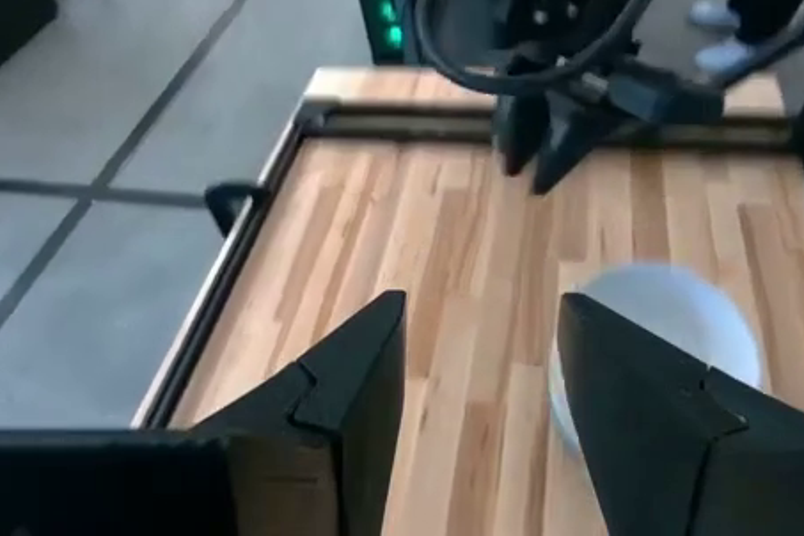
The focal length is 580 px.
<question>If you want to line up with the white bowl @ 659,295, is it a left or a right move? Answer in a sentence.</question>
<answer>Compared with the jaws, the white bowl @ 659,295 is off to the right.</answer>
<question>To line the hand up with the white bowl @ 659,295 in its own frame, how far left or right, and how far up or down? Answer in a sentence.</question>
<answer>The in-plane displacement from the gripper axis to the white bowl @ 659,295 amounts to 17.0 cm to the right and 16.5 cm down.</answer>
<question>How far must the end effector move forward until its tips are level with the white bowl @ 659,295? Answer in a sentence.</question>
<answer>The forward distance from the fingertips along the gripper's pointing direction to the white bowl @ 659,295 is 33.1 cm.</answer>
